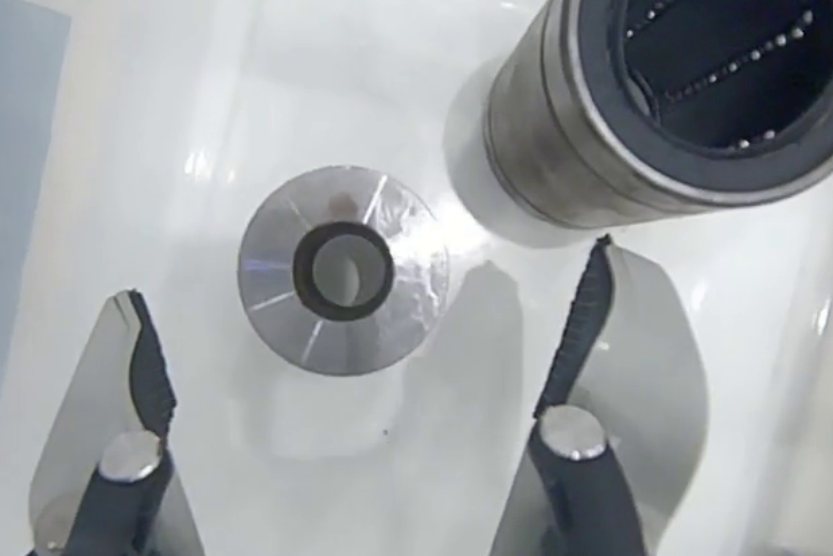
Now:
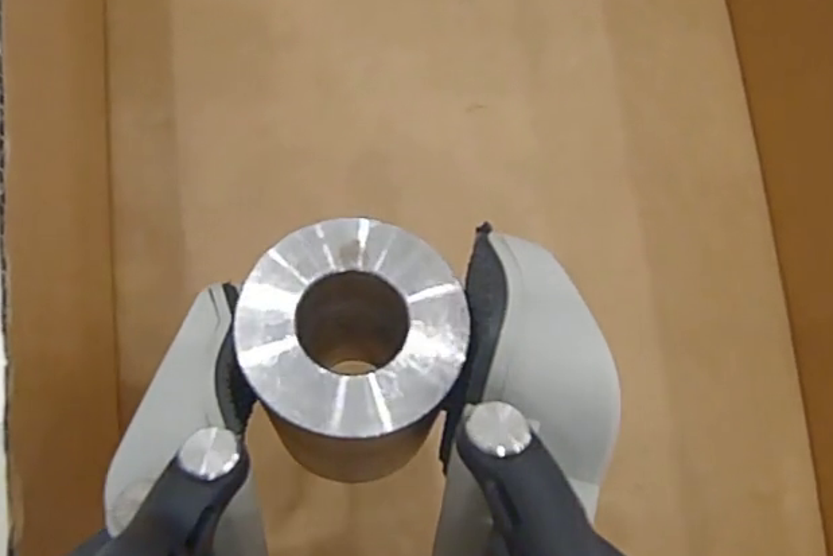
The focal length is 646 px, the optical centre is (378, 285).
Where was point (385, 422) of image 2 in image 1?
moved
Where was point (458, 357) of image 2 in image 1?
moved
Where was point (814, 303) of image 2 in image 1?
out of view
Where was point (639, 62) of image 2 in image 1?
out of view
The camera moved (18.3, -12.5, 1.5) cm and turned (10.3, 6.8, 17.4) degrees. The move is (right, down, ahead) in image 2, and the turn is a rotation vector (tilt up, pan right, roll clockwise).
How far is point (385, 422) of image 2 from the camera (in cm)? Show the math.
In image 1: it moved, so can't triangulate
Estimated depth ~ 10.0 cm
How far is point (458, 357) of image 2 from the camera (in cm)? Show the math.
In image 1: it moved, so can't triangulate
Estimated depth ~ 10.5 cm
